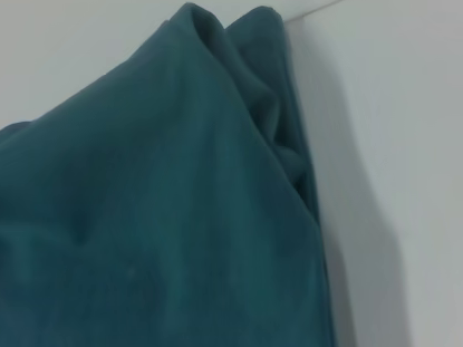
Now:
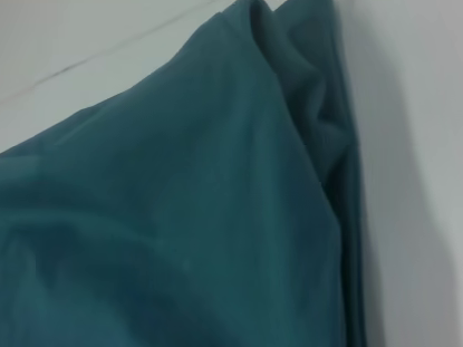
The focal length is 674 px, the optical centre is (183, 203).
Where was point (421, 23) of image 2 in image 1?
[385, 137]
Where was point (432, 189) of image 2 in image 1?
out of view
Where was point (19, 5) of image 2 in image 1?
out of view
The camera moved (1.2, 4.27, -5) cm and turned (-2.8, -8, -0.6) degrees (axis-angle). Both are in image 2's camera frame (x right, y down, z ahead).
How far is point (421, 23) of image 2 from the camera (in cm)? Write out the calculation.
Same point in image 1: (385, 137)
Lens distortion: small
With the camera's turn undone = (385, 137) rotated by (2.8, 8, 0.6) degrees = (495, 102)
Disparity in y = 102 − 23 = 79 px
Pixels from centre = 102 − 203 = -101 px
Depth = (focal length × move down − pixels from centre × move ahead) / disparity = (674 × 4.27 − (-101) × (-5)) / 79 = (2877.98 − 505) / 79 = 2372.98 / 79 = 30.0 cm
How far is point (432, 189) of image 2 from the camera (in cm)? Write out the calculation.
Same point in image 1: out of view, so can't triangulate
Estimated depth ≈ 26.0 cm
